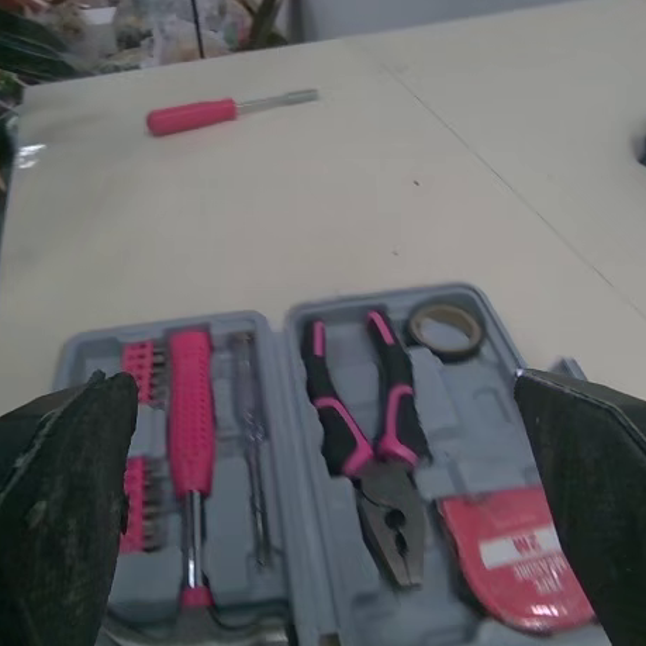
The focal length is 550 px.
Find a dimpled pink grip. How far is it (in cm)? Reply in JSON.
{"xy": [190, 445], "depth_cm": 25.8}
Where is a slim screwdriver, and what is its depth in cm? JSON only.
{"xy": [186, 117], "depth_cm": 53.4}
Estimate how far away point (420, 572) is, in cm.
21.9
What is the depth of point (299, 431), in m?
0.272
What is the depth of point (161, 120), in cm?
52.7
